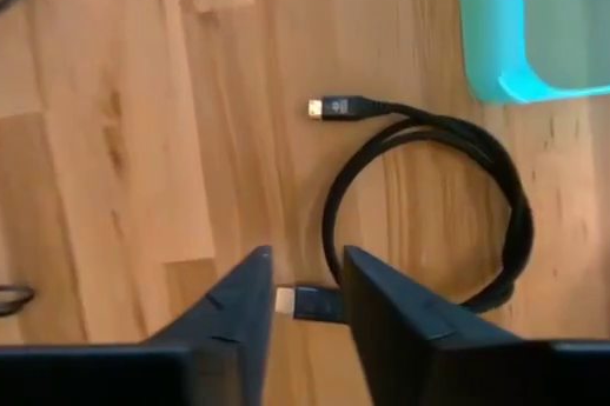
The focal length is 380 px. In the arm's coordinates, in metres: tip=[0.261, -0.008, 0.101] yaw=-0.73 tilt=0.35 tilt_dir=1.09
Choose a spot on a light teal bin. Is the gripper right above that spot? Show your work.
Light teal bin: pixel (555, 33)
Going straight down, the gripper lands at: (311, 222)
Offset right in the picture ≈ 0.137 m
Offset up in the picture ≈ 0.108 m
Picture right, in the arm's axes = (cos(yaw), sin(yaw)) = (cos(-0.73), sin(-0.73)) = (0.745, -0.667)
Picture up, in the arm's axes = (-sin(yaw), cos(yaw)) = (0.667, 0.745)
Move = offset right × picture right + offset up × picture up = 0.137 × (0.745, -0.667) + 0.108 × (0.667, 0.745) = (0.174, -0.011) m
New position = tip + move = (0.261, -0.008) + (0.174, -0.011) = (0.435, -0.019) m
Distance to move = √(0.174² + (-0.011)²) = 0.174 m
Lined up (within 0.02 m)? 0.174 ≥ 0.02, so no
